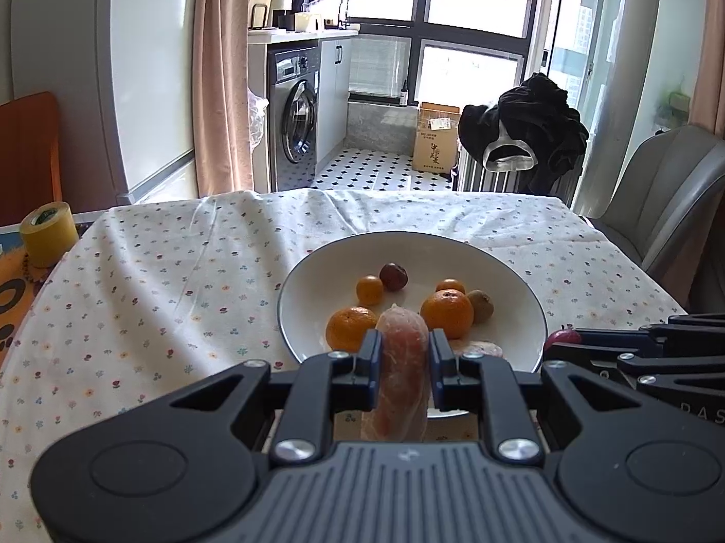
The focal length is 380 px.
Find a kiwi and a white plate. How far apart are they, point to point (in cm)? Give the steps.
Kiwi: pixel (481, 305), depth ≈ 31.0 cm
White plate: pixel (514, 295), depth ≈ 31.8 cm
Offset across the image ≈ 3.2 cm
Depth offset = 31.8 - 31.0 = 0.8 cm
Total distance = sqrt(offset across the image^2 + depth offset^2) = sqrt(3.2^2 + 0.8^2) = 3.3 cm
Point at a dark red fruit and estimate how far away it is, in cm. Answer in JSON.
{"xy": [393, 277], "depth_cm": 33.5}
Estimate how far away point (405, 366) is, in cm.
12.9
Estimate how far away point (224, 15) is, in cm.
90.8
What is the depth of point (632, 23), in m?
0.948
